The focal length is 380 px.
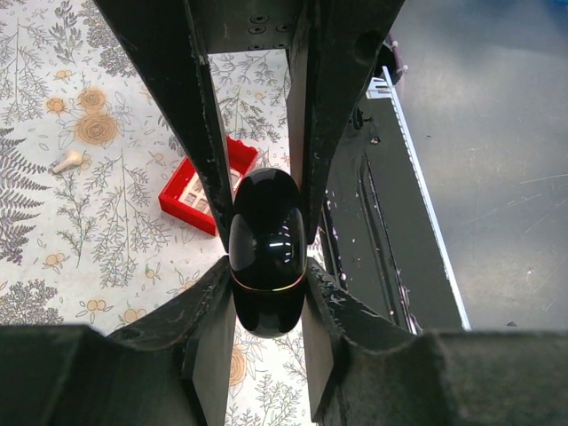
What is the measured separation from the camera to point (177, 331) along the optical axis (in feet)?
0.246

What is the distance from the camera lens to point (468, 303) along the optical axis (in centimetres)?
41.5

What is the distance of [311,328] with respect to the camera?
112 mm

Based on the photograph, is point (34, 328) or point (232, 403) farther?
point (232, 403)

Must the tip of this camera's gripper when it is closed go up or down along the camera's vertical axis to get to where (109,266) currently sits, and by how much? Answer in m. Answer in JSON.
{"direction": "down", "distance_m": 0.032}

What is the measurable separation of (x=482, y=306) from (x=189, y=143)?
409 millimetres

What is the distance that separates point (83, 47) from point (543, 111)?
0.631m

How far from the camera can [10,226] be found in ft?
1.186

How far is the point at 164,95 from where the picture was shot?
98 mm

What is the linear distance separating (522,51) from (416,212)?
368 mm

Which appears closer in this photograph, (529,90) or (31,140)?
(31,140)

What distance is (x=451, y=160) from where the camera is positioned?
0.489 metres

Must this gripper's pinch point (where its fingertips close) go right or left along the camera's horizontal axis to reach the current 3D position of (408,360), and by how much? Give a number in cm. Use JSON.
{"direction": "right", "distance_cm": 2.0}

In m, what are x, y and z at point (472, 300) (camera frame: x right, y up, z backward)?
(0.205, -0.095, -0.417)

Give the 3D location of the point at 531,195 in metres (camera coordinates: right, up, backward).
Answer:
(0.314, 0.022, -0.490)

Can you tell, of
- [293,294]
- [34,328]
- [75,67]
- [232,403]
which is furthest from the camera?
[75,67]

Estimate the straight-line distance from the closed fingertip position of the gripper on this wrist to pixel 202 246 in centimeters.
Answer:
25.3

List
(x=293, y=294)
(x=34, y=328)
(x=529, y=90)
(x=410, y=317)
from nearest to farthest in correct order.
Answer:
1. (x=34, y=328)
2. (x=293, y=294)
3. (x=410, y=317)
4. (x=529, y=90)

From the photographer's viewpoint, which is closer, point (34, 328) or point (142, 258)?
point (34, 328)

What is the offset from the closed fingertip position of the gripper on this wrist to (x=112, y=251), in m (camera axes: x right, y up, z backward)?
(-0.163, -0.018, -0.221)

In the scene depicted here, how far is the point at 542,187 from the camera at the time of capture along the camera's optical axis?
0.499 meters

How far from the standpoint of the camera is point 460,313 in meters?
0.408

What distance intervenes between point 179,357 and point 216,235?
0.335 m

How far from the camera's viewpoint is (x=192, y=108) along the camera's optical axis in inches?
4.02

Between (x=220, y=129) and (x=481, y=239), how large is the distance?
42.3 centimetres

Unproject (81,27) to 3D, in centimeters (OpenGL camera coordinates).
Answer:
(-25.6, 23.3, -47.2)
